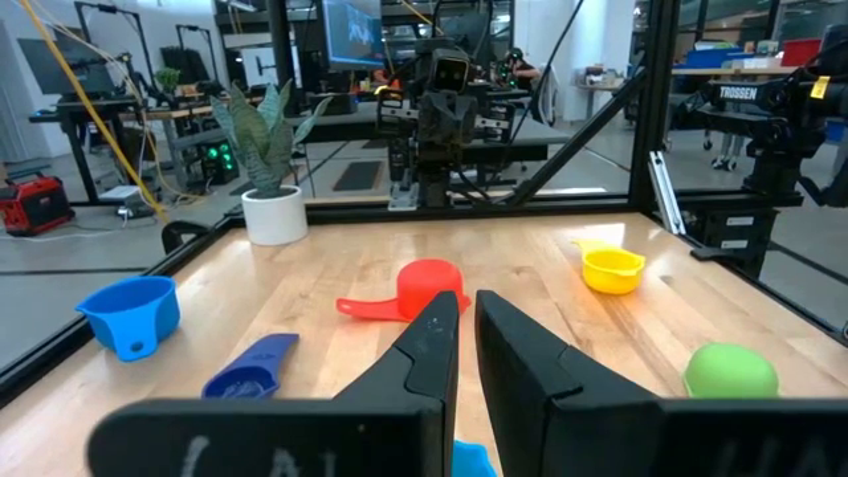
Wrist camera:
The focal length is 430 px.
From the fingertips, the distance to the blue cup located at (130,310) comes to 0.420 m.
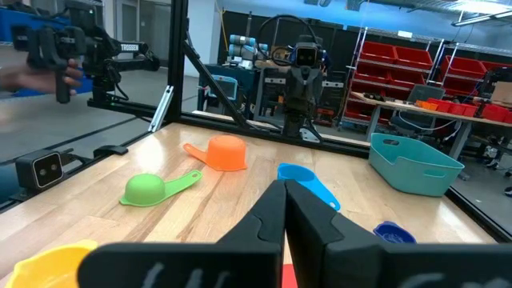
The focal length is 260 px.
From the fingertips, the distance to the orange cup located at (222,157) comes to 0.415 m.
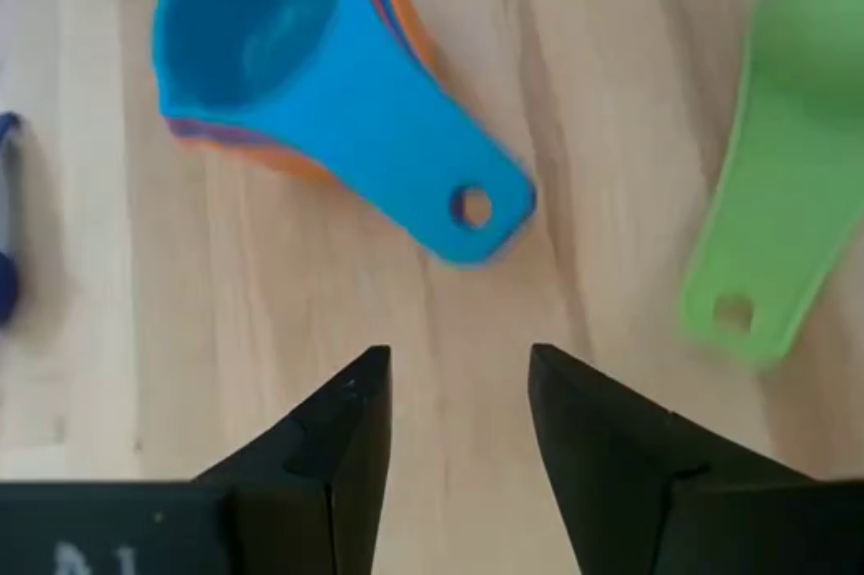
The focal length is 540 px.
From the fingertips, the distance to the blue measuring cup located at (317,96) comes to 0.089 m.
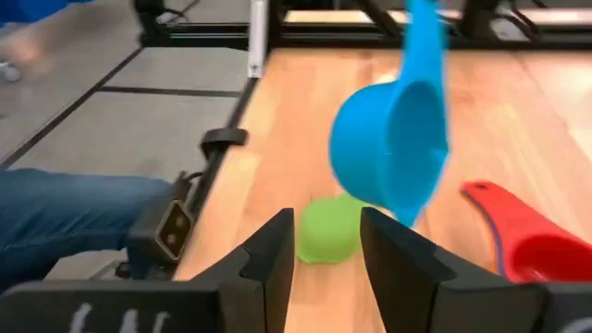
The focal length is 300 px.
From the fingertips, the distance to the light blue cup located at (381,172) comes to 0.043 m.
